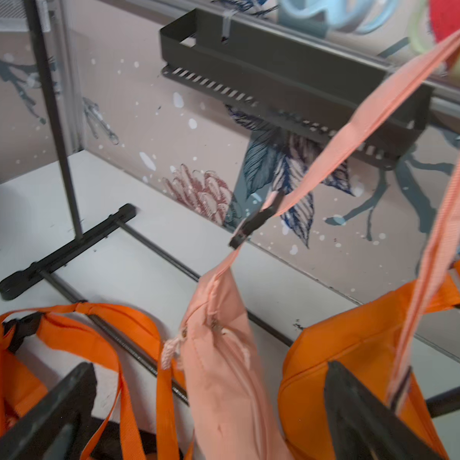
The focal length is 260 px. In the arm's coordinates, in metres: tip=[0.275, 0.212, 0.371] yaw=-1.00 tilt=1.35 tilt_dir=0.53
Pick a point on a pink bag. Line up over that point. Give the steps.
Pink bag: pixel (221, 378)
Going straight down, the gripper lands: below the picture
Gap right in the picture: about 0.052 m
Gap up in the picture: about 0.083 m
Picture right, in the arm's axes = (cos(yaw), sin(yaw)) = (cos(-1.00), sin(-1.00)) = (0.540, -0.841)
Picture up, in the arm's axes = (-sin(yaw), cos(yaw)) = (0.841, 0.540)
Move = gap right * picture right + gap up * picture up = 0.052 * (0.540, -0.841) + 0.083 * (0.841, 0.540) = (0.098, 0.001) m
New position = tip + move = (0.275, 0.212) + (0.098, 0.001) = (0.373, 0.213) m
Distance to move = sqrt(0.098^2 + 0.001^2) = 0.098 m
Lined up already (within 0.02 m)? 0.098 >= 0.02, so no
